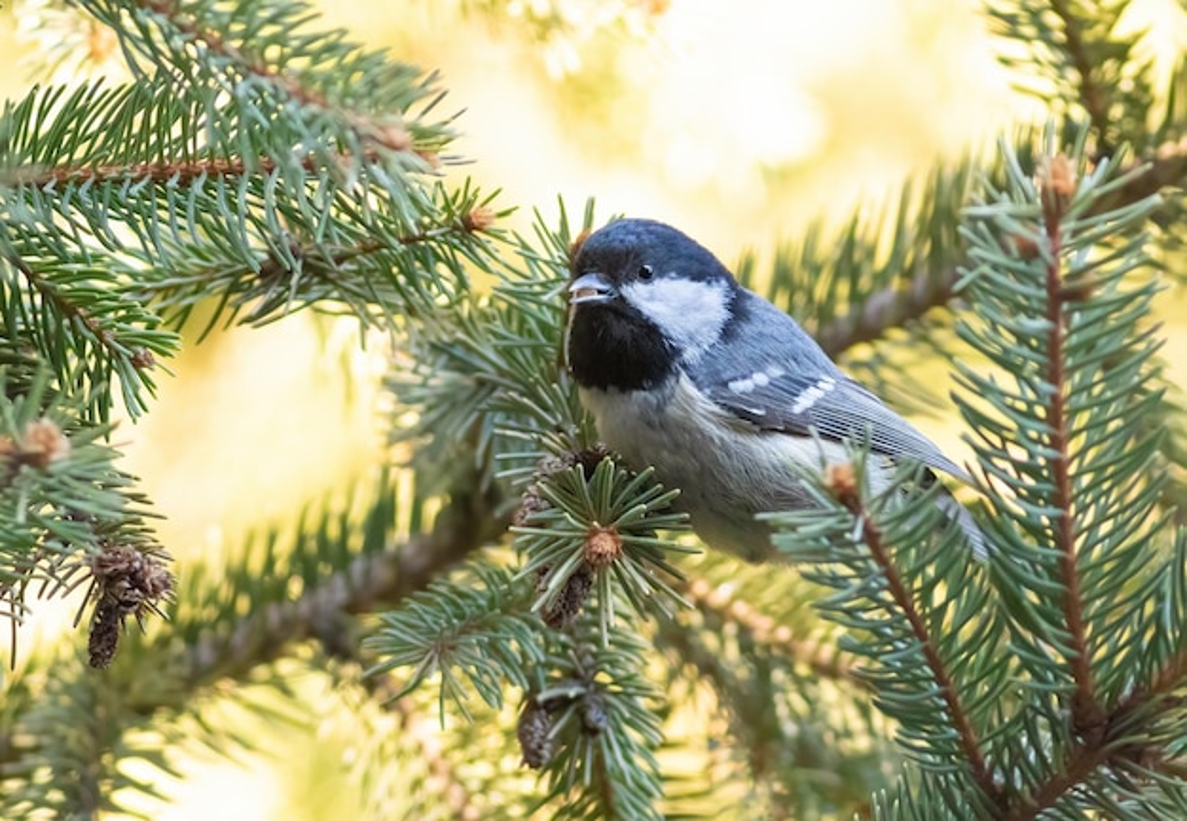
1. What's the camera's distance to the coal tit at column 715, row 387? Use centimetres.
44.1 centimetres
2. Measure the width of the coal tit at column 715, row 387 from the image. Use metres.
0.047 metres
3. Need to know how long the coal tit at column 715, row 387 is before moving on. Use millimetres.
110 millimetres
